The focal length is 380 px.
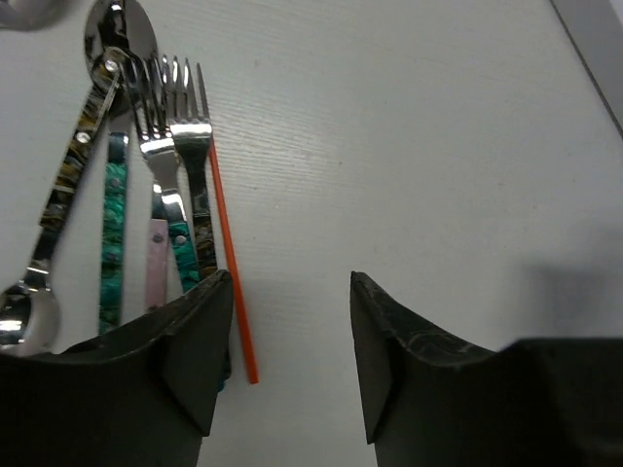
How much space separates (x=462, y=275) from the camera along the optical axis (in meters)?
0.311

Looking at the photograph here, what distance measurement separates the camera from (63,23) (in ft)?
0.752

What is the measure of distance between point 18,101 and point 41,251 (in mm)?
91

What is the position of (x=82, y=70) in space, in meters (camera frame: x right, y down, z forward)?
(-0.137, -0.103, 0.234)

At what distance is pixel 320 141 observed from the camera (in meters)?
0.274

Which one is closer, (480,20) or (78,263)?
(78,263)

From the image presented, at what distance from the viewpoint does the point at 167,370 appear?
3.07 inches

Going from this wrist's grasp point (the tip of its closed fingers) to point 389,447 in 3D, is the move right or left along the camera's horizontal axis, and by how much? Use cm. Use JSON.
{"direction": "right", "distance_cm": 2.3}

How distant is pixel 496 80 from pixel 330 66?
5.59 inches

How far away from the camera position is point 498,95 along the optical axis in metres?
0.308

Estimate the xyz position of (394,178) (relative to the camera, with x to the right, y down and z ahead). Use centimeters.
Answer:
(6.9, -4.5, 29.0)

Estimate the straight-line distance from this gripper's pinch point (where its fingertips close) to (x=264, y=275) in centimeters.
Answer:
12.4

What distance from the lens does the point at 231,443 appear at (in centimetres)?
27.3

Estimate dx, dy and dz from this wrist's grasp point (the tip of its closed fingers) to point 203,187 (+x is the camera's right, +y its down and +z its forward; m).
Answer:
(-0.059, -0.049, 0.098)

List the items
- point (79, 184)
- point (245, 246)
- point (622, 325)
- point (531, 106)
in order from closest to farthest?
1. point (79, 184)
2. point (245, 246)
3. point (531, 106)
4. point (622, 325)

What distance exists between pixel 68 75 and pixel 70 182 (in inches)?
2.65

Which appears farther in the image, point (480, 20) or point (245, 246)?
point (480, 20)

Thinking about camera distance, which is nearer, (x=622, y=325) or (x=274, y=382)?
(x=274, y=382)

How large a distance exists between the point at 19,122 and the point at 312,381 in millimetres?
258

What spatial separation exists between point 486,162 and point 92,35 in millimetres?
291

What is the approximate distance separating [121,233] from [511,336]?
12.55 inches

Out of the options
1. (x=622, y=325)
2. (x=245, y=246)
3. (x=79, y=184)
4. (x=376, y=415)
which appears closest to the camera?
(x=376, y=415)

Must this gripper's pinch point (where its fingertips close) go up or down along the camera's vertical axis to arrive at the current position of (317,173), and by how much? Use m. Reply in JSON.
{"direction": "up", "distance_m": 0.062}

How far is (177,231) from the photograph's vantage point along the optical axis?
24.1 centimetres

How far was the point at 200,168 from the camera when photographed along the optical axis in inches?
9.59

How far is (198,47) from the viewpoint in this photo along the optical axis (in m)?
0.250

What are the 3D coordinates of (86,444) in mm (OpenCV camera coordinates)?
(-32, 31, 56)
